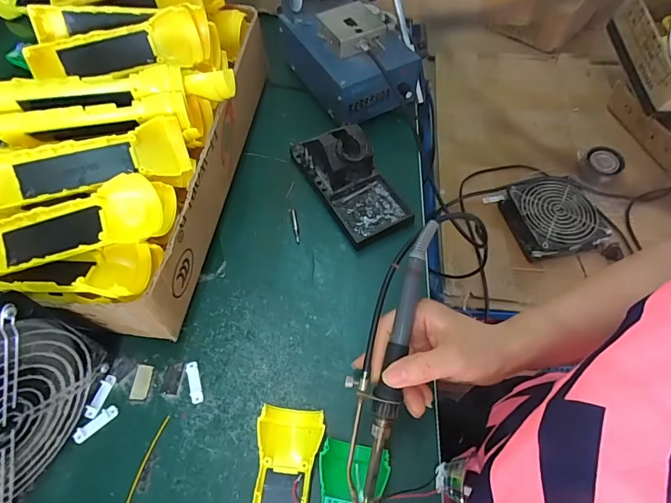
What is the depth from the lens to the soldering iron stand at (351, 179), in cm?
45.3
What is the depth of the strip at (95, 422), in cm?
35.2
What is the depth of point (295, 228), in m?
0.451
